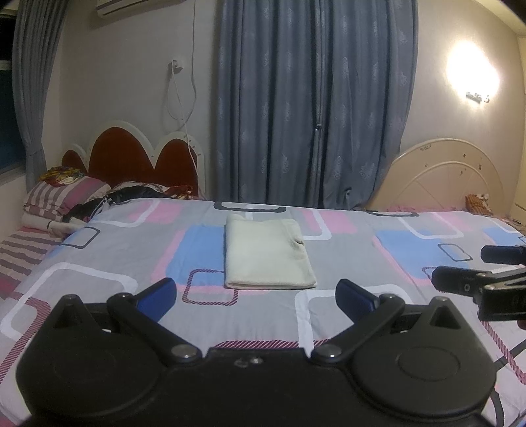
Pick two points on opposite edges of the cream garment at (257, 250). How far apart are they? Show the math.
Physical size ≈ 18.4 cm
Edge pixels: (224, 250), (306, 251)
Size in pixels = √((306 - 224)² + (251 - 250)²) = 82 px
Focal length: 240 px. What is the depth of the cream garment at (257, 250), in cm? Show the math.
Distance from the camera = focal length · physical size / size in pixels = 240 · 18.4 / 82 = 53.9 cm
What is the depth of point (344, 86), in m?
1.37
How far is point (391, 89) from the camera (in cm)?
130.3
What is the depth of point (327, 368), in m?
0.05
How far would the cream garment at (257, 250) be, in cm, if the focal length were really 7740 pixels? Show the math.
Distance from the camera = focal length · physical size / size in pixels = 7740 · 18.4 / 82 = 1736.8 cm
